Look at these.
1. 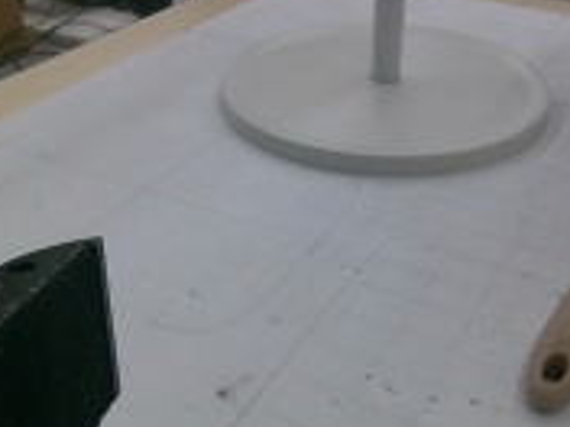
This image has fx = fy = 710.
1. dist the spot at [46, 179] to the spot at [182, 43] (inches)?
I get 7.9 inches.
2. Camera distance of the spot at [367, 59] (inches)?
Looks like 18.9 inches.
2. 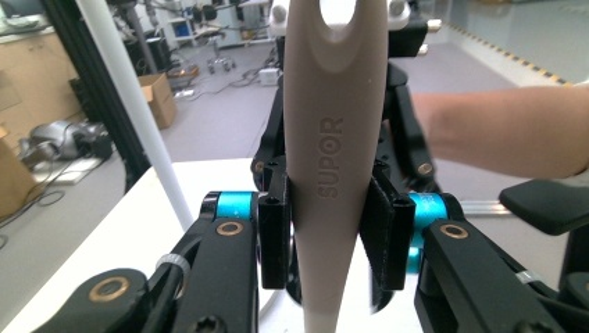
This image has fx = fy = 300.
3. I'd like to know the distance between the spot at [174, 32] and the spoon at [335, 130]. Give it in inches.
It comes to 200.6 inches.
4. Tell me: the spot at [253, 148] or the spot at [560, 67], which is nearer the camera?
The spot at [253, 148] is nearer the lens.
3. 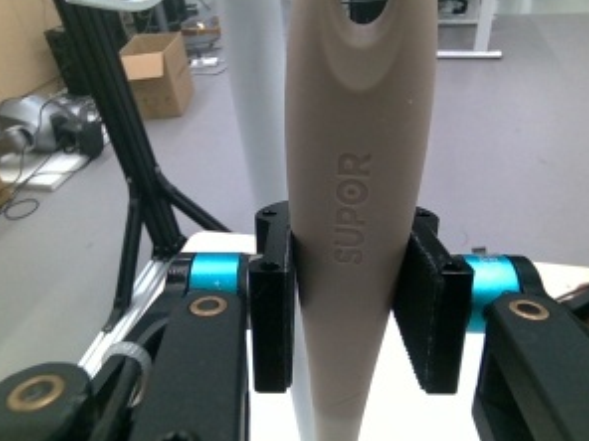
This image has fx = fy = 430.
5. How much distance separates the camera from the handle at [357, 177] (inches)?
I'd estimate 3.2 inches.
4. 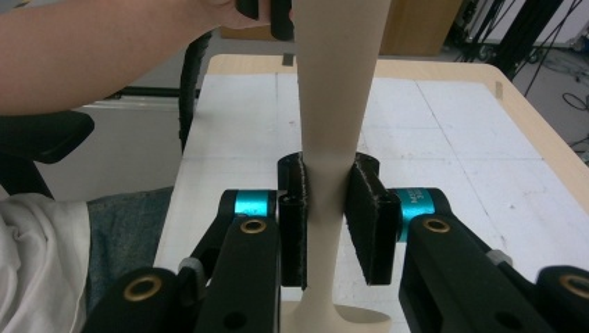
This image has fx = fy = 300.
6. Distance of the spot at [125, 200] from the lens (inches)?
About 16.8 inches.
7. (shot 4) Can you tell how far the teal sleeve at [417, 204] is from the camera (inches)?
Around 3.0 inches.
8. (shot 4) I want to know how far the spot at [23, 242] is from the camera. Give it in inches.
It's roughly 13.3 inches from the lens.
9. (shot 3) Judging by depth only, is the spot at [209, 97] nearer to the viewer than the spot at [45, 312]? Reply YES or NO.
NO.
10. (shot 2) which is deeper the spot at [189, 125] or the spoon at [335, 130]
It's the spot at [189, 125].
